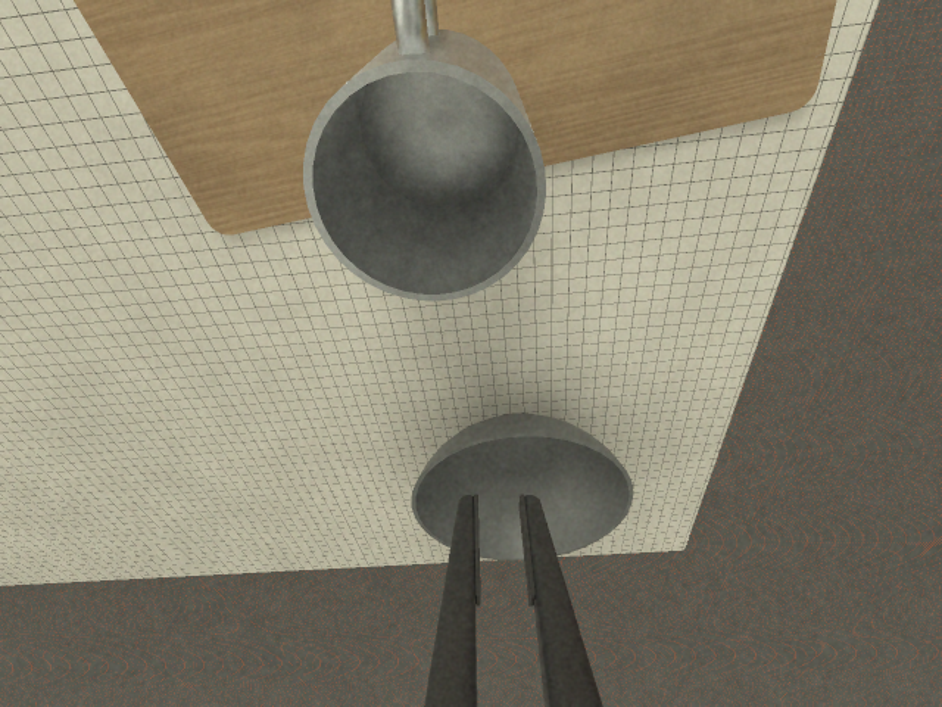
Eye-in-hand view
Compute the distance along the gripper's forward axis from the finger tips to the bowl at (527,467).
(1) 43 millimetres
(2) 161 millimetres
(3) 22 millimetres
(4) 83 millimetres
(2) 161 millimetres
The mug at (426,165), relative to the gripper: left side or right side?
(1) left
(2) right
(1) left
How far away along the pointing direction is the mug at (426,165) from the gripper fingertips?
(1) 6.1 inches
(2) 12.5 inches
(1) 6.1 inches
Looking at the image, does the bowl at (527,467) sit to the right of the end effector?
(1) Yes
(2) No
(1) Yes
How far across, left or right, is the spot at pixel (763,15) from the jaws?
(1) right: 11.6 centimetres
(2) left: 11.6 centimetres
(1) right: 11.6 centimetres
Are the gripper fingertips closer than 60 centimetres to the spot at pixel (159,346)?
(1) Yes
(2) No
(1) Yes
